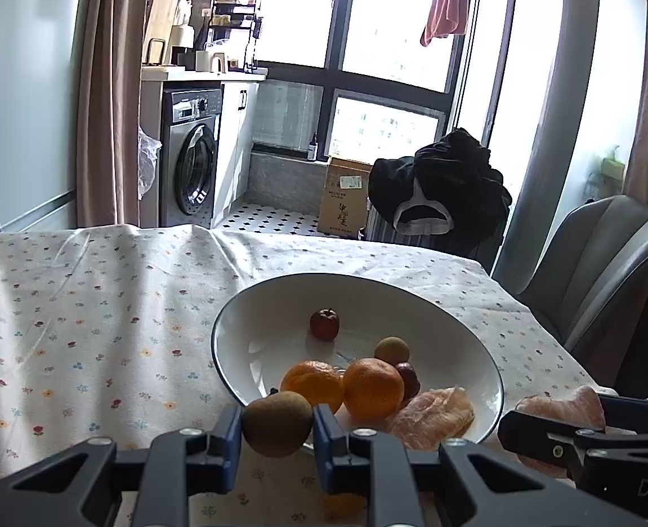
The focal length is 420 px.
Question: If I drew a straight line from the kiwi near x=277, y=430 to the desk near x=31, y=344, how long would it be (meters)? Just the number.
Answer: 0.25

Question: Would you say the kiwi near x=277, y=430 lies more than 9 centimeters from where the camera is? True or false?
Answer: true

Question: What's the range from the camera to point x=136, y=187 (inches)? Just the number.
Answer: 49

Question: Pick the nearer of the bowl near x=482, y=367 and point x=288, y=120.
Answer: bowl near x=482, y=367

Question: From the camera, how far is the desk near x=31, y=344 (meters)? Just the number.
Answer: 0.26

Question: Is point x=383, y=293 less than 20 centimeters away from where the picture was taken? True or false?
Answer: false

